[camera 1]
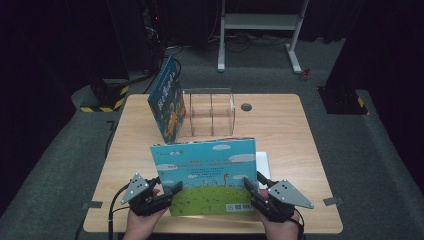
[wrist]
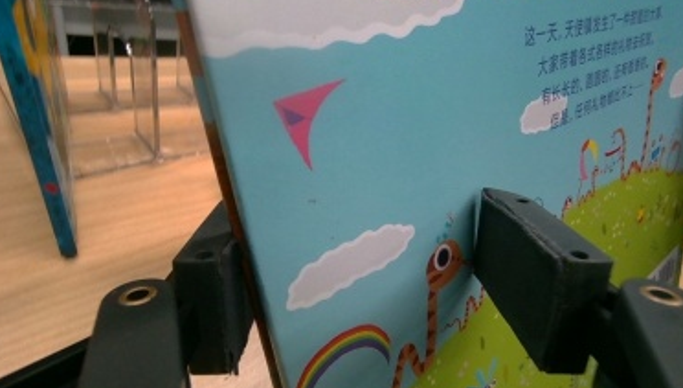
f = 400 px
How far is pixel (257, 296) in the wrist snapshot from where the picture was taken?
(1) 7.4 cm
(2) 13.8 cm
(1)
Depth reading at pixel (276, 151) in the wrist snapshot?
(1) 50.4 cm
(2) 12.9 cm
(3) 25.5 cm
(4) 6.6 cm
(4)
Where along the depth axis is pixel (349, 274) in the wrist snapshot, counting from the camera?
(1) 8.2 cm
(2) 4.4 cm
(1)
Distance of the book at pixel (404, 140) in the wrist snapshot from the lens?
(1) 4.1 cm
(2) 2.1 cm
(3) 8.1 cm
(3)
